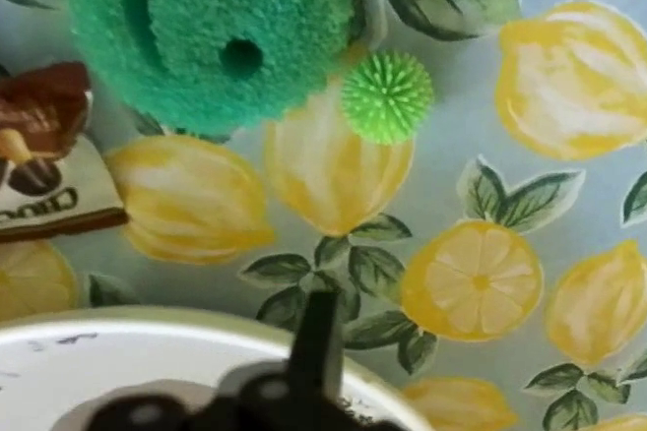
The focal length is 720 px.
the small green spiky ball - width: 4 cm.
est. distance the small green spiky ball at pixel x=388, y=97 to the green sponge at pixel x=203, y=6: 8 cm.
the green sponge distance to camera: 25 cm.
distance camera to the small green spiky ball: 28 cm.
